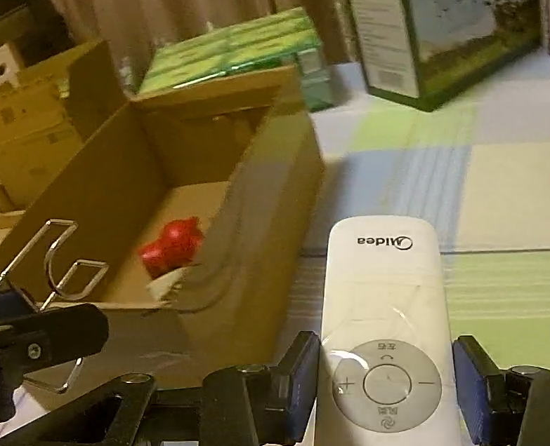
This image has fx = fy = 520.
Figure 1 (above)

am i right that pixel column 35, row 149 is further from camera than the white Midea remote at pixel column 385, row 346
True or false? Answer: True
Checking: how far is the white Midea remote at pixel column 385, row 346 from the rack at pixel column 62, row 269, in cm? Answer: 40.7 cm
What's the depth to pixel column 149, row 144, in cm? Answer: 62.5 cm
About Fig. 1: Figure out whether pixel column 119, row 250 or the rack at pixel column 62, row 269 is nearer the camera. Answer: The rack at pixel column 62, row 269
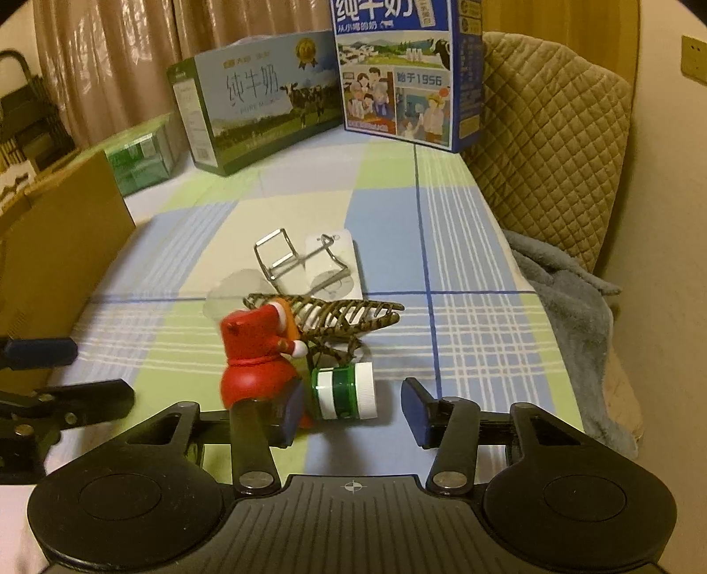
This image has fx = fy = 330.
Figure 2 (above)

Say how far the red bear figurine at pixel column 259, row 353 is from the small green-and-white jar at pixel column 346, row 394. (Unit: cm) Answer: 4.9 cm
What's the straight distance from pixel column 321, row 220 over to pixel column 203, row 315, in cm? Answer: 15.4 cm
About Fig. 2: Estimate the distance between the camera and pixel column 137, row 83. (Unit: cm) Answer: 105.9 cm
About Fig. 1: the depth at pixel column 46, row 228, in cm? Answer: 45.0 cm
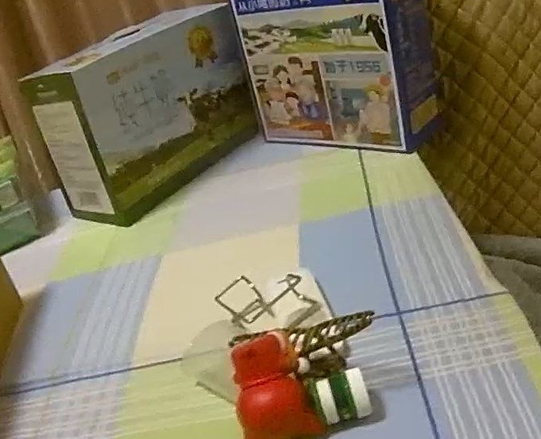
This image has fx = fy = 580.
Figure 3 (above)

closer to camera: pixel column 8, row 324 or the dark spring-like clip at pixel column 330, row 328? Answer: The dark spring-like clip at pixel column 330, row 328
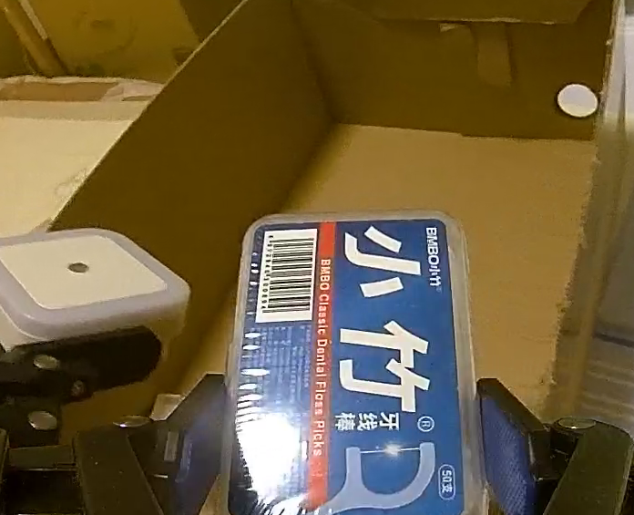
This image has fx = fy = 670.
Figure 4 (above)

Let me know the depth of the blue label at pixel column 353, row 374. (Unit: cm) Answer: 13.3 cm
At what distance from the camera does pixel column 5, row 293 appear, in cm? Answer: 19.6 cm
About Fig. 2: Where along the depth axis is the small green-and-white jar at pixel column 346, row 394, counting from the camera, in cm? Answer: 16.6 cm
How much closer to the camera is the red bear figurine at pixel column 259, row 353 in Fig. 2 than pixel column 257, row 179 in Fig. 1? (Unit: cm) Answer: 23.5 cm
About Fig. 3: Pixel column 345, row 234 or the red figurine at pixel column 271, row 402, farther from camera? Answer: Pixel column 345, row 234
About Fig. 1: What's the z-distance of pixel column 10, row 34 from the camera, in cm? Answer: 173.5 cm
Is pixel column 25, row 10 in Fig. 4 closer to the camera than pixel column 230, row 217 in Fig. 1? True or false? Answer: False
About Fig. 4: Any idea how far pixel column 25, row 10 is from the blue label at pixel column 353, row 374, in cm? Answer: 138.5 cm
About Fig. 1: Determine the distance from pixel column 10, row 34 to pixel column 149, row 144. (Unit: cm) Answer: 154.0 cm
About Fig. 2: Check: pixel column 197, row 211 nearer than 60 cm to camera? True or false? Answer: True
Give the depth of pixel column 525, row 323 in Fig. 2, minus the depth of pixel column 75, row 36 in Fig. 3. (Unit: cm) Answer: -136.4 cm
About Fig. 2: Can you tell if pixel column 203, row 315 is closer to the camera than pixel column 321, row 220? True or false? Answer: True
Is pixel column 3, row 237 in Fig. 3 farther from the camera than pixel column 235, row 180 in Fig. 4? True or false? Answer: True
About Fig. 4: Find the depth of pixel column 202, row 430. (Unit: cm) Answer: 11.8 cm
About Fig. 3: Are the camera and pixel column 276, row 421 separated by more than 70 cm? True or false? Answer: False
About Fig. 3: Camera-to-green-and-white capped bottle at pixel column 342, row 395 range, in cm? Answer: 35.3 cm
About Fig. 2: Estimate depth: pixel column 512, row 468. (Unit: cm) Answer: 5.6 cm
